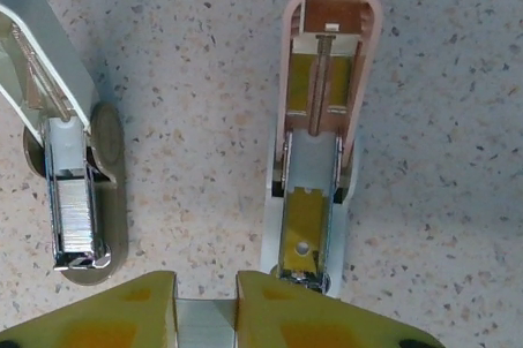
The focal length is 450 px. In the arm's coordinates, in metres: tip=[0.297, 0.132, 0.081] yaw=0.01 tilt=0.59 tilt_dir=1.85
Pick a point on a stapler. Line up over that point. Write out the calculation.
Stapler: at (331, 17)
Spot straight below the gripper: (208, 290)
Error right in the image ≈ 0.029 m
Error up in the image ≈ 0.059 m
Image right, in the arm's axes = (cos(yaw), sin(yaw)) = (cos(0.01), sin(0.01)) = (1.000, 0.010)
Image up, in the arm's axes = (-sin(yaw), cos(yaw)) = (-0.010, 1.000)
Move = error right · image right + error up · image up = 0.029 · (1.000, 0.010) + 0.059 · (-0.010, 1.000) = (0.028, 0.059) m
Target = tip + move = (0.297, 0.132) + (0.028, 0.059) = (0.325, 0.191) m
Length of the move = √(0.028² + 0.059²) = 0.065 m
Lined up before moving (within 0.02 m)? 0.065 ≥ 0.02, so no
